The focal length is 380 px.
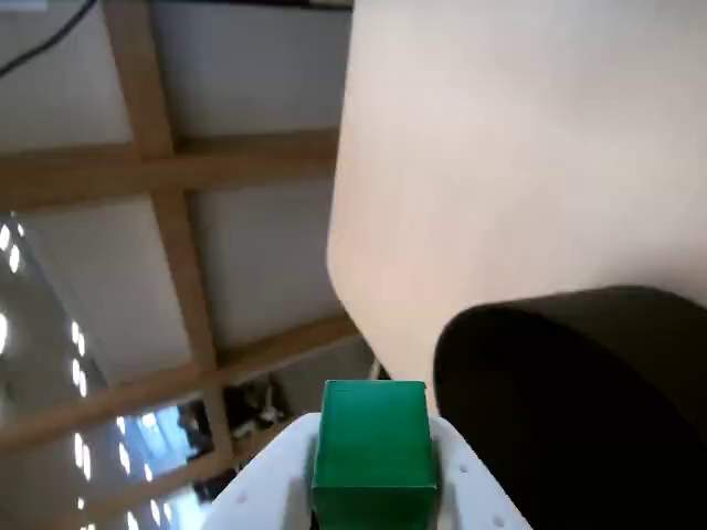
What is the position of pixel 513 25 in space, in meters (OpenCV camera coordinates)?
(0.108, -0.149, 0.217)

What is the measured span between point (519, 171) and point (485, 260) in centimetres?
6.3

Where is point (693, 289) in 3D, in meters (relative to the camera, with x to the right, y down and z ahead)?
(0.168, 0.000, 0.171)

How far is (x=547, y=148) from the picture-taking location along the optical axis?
216 millimetres

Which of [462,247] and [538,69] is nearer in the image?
[538,69]

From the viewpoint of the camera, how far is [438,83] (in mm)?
276

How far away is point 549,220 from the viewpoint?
0.225 meters

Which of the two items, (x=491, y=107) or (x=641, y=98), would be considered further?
(x=491, y=107)

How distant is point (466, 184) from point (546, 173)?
0.060 meters

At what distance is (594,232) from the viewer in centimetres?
20.4

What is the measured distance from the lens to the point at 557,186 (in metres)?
0.216

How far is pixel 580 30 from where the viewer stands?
18.7 cm

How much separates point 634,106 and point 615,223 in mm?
55

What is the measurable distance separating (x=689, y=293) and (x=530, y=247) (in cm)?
8.1

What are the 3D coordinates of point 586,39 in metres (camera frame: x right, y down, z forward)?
(0.129, -0.123, 0.186)

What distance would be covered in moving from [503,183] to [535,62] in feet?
0.221

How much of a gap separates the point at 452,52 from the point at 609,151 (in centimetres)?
12.7

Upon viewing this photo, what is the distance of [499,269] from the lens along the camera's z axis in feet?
0.861

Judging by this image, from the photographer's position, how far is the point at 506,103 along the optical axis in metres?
0.232

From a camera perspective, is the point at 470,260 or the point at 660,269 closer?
the point at 660,269

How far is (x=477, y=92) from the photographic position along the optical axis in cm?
24.7
